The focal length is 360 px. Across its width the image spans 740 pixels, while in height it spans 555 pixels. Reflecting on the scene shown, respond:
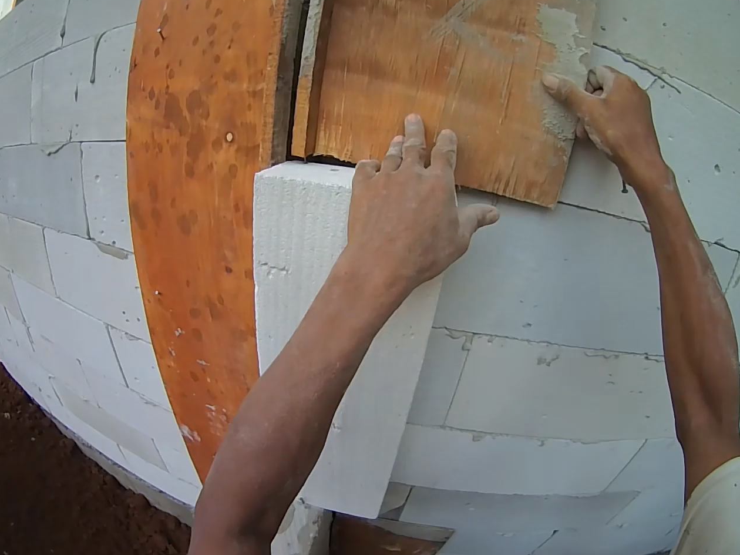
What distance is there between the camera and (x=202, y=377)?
0.623 metres

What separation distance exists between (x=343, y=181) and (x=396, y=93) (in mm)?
123

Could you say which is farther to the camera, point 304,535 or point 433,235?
point 304,535

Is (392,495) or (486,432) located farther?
(392,495)

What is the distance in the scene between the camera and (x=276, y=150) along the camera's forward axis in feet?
1.268

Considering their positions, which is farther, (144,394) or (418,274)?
(144,394)

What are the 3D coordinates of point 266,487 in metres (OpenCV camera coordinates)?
(-0.076, 0.156, 0.228)

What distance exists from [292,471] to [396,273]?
16.8 cm

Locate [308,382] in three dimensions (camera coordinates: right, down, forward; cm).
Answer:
(-4.2, 7.3, 24.0)

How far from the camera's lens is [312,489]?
57.0cm

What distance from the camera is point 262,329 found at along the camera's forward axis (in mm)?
419

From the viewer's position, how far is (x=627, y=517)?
2.132 feet

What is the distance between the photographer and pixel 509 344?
48.2cm

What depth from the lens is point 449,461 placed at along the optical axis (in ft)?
1.988

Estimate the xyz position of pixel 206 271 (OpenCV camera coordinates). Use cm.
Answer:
(-24.8, -0.7, 51.1)

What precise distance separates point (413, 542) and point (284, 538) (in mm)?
466

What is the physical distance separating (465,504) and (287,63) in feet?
2.838

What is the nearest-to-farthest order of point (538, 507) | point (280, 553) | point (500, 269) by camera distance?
point (500, 269) < point (280, 553) < point (538, 507)

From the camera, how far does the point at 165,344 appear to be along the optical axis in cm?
61.9

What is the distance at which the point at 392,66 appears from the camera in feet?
1.125

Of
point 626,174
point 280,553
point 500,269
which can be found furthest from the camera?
point 280,553

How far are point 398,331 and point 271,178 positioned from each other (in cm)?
20.4

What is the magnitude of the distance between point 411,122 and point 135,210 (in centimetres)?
46.0
